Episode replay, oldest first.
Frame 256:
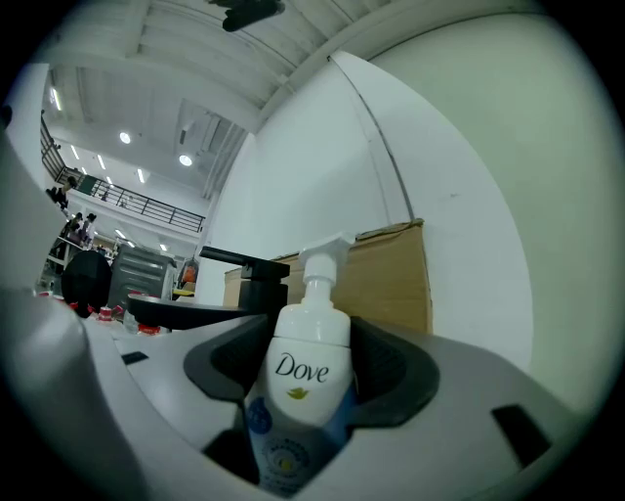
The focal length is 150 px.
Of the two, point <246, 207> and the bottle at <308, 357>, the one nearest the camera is the bottle at <308, 357>.
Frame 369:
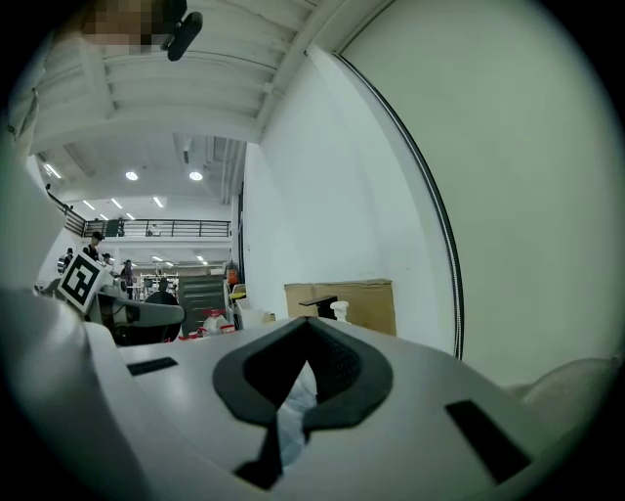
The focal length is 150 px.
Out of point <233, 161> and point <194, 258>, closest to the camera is point <233, 161>.
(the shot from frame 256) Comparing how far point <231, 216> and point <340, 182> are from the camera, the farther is point <231, 216>.
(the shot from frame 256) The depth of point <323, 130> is 36cm.
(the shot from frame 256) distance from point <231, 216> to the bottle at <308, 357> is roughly 104cm
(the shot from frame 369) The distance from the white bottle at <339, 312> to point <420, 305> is 16cm.
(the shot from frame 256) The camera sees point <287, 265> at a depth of 17cm.
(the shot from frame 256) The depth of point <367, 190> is 20cm.
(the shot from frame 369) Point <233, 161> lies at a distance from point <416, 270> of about 536cm.
